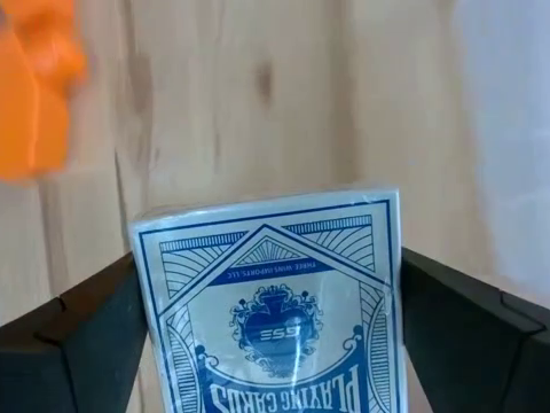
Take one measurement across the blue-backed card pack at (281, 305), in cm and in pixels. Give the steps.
True span: about 6.3 cm
Endpoints: (146, 311), (398, 300)
Span in the image = sqrt((398 - 146)^2 + (311 - 300)^2) = 252 px
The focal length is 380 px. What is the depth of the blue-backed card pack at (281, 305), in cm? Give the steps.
Distance from the camera = focal length * true span / span in the image = 380 * 6.3 / 252 = 9.5 cm
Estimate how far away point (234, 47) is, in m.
0.200
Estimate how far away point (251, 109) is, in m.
0.202
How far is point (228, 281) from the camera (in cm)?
9.2
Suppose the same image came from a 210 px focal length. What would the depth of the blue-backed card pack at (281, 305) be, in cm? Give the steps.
Distance from the camera = focal length * true span / span in the image = 210 * 6.3 / 252 = 5.2 cm
